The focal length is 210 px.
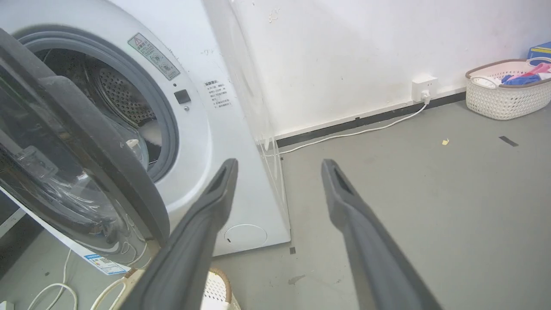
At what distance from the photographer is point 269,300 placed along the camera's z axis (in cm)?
51.4

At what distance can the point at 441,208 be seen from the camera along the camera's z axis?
1.915 feet

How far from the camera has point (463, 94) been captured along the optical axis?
37.36 inches

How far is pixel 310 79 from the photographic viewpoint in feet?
2.917

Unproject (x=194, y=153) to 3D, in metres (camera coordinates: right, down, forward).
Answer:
(-0.163, 0.000, 0.435)

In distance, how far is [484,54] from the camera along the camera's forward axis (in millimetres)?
861

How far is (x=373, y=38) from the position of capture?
0.818 meters

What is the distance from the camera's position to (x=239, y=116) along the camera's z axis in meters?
0.373

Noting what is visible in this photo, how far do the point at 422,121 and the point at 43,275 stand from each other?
5.591 ft

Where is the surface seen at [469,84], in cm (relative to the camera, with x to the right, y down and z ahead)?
(83.6, -29.4, 86.3)

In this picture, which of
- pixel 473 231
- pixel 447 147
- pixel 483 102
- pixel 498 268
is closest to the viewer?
pixel 498 268

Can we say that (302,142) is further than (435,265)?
Yes

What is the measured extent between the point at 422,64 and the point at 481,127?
0.345 meters

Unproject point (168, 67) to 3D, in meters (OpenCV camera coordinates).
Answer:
(-0.173, -0.140, 0.342)

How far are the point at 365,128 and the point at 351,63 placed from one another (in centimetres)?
30.3

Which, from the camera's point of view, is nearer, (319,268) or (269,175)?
(269,175)

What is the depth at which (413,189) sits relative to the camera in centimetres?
65.8

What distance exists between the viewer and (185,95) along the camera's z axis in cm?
36.9

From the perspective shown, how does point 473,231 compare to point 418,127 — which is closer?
point 473,231

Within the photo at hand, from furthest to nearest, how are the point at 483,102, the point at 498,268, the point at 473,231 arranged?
the point at 483,102
the point at 473,231
the point at 498,268

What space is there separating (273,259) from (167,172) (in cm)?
37.5

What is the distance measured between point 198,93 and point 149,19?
0.122 metres

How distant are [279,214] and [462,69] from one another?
104.6 cm
